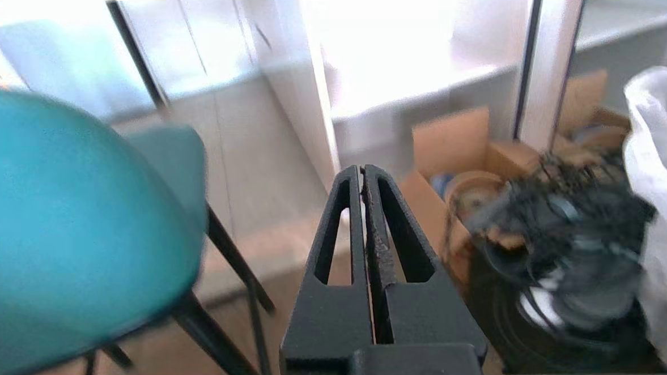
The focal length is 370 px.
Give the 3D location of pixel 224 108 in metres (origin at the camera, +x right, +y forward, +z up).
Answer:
(-0.647, 2.163, 0.470)

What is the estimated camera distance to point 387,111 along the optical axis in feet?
4.221

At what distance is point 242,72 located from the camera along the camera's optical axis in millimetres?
2490

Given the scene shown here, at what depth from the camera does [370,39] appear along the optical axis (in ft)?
3.762

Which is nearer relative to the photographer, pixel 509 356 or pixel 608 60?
pixel 509 356

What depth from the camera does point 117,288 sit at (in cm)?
33.1

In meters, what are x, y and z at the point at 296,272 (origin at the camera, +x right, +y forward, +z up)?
(-0.108, 1.088, -0.256)

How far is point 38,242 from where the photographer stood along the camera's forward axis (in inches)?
10.27

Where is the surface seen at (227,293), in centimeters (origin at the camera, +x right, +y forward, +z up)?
(-31.2, 107.3, -31.4)

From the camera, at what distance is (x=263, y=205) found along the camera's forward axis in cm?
137.0

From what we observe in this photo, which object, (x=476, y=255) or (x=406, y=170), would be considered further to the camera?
(x=406, y=170)

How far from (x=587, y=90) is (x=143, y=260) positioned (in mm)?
1299

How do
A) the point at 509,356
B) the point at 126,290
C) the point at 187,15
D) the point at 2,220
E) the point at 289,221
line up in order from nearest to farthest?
1. the point at 2,220
2. the point at 126,290
3. the point at 509,356
4. the point at 289,221
5. the point at 187,15

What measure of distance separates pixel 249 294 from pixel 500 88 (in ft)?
2.992

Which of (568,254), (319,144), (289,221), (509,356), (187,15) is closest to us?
(568,254)

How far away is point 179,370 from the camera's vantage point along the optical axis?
91.1 cm

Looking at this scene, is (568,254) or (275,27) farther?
(275,27)

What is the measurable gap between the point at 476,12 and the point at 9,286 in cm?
120.3

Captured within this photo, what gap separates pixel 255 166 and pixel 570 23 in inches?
47.35

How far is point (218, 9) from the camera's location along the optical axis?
2.219 metres

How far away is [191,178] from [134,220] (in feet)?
0.687

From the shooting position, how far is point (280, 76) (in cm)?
148.2

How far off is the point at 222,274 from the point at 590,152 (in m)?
1.107
